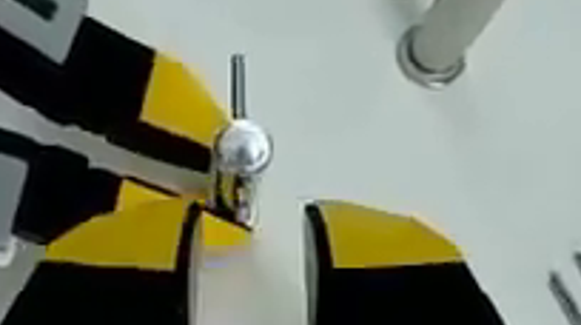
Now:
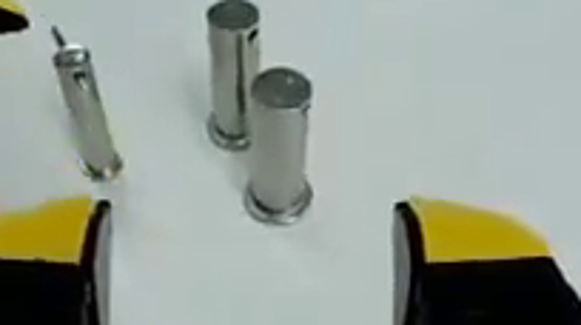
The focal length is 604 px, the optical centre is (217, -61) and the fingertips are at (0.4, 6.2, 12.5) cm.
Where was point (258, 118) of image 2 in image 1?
out of view
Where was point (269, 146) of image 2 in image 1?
[450, 5]
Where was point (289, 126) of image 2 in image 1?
out of view
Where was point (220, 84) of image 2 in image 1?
out of view
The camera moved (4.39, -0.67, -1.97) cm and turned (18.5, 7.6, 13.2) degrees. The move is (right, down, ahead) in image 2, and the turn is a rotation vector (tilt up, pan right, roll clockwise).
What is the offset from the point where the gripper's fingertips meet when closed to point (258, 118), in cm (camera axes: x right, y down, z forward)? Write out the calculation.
In image 1: out of view, so can't triangulate
Depth by eye: about 18.8 cm
Right of the camera: about 1.3 cm
Down from the camera: about 5.8 cm
Offset = (right, down, depth) - fingertips = (1.3, 5.8, 18.8) - (0.4, 6.2, 12.5) = (0.9, -0.4, 6.3) cm
Is that point where the fingertips would close? no
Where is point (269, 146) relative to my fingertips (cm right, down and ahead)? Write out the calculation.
In image 1: (450, 5)
Lens distortion: too large to triangulate
Depth by eye: about 19.2 cm
Right of the camera: about 1.7 cm
Down from the camera: about 6.9 cm
Offset = (right, down, depth) - fingertips = (1.7, 6.9, 19.2) - (0.4, 6.2, 12.5) = (1.3, 0.7, 6.7) cm
Is that point where the fingertips would close? no
